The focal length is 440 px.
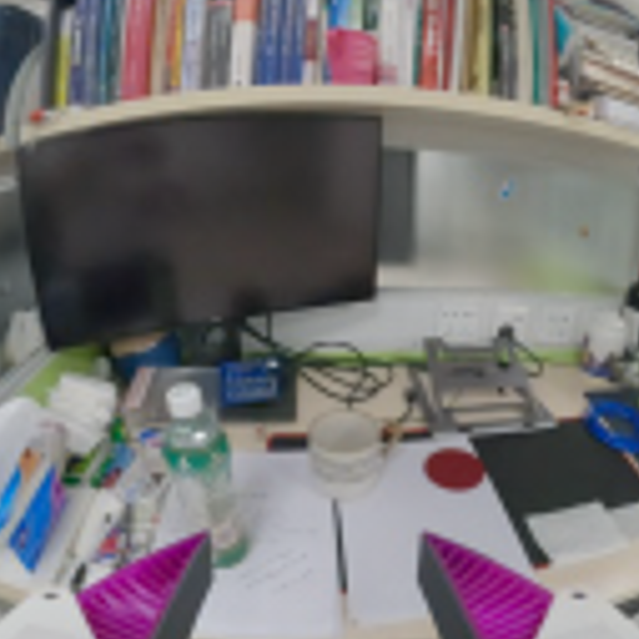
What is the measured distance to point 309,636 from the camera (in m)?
0.341

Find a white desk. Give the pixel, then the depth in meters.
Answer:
[405,636], 0.341 meters

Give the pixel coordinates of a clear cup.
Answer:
(349,435)

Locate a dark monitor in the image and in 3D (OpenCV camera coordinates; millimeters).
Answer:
(208, 228), at (-162, -137, 631)

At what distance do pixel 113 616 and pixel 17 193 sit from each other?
0.638m

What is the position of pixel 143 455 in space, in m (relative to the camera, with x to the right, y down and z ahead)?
(-0.246, 0.185, 0.560)

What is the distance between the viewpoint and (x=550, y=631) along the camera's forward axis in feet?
0.236

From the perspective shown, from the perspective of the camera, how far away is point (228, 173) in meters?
0.608

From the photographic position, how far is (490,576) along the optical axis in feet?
0.352

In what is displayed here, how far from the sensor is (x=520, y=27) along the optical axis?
1.491ft

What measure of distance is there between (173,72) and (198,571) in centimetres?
60.5

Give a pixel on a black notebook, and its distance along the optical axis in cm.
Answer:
(566, 470), 54.8 cm

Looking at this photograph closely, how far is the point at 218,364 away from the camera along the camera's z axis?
782 mm

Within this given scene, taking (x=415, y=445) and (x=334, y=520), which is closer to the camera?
(x=334, y=520)

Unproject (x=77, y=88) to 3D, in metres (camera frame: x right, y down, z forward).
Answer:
(-0.350, -0.355, 0.510)

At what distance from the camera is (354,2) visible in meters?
0.470

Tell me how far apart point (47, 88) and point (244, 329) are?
54.6 centimetres

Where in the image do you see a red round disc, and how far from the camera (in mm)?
[455, 465], 577 mm

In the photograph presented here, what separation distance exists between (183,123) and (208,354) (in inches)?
16.07

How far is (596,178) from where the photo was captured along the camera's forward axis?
73.9 cm

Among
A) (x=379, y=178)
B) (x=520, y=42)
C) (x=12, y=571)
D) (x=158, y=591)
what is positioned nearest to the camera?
(x=158, y=591)

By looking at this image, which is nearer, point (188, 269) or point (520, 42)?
point (520, 42)
